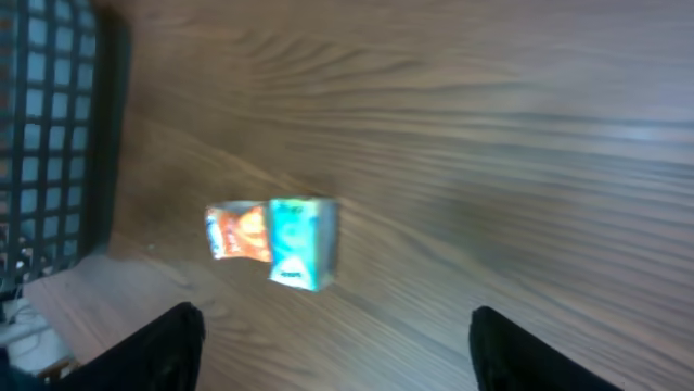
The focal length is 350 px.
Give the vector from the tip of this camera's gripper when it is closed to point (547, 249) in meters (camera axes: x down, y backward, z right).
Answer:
(0.000, -0.125, 0.128)

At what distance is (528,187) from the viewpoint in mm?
223

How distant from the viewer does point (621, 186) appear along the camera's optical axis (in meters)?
0.198

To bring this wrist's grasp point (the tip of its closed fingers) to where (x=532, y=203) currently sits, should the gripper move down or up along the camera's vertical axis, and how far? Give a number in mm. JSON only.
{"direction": "up", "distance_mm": 29}

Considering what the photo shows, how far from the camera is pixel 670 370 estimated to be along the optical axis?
193mm

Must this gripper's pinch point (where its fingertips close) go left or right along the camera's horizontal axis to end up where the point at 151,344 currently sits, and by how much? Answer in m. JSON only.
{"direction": "left", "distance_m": 0.039}

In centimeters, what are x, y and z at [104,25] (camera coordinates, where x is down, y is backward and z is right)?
(-19.8, -41.0, -28.2)

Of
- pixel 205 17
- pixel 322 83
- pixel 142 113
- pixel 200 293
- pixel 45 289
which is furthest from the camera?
pixel 45 289

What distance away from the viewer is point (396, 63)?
0.860 ft

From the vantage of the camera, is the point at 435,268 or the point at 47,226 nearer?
the point at 435,268

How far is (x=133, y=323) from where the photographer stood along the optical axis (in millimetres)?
474

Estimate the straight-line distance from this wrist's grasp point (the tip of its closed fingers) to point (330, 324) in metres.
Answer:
0.227

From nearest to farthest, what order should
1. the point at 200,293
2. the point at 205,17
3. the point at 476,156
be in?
the point at 476,156
the point at 205,17
the point at 200,293

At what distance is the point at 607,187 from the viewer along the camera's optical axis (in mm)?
202

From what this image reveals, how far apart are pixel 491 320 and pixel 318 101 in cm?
24.9

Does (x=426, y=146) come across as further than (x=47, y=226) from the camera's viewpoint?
No

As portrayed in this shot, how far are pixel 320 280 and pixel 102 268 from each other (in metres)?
0.404

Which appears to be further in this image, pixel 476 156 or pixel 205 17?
pixel 205 17

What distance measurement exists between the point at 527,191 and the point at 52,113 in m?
0.472

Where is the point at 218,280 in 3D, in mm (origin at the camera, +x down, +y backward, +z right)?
(93, -378, -135)

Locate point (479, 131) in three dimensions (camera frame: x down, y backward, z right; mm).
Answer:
(-42, -235, 91)

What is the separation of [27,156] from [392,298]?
40.7 cm

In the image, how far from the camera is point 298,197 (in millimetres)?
316

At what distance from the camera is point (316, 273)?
279mm

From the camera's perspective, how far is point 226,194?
36.4 centimetres

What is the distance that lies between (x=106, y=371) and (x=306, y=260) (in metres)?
0.218

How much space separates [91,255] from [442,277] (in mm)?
526
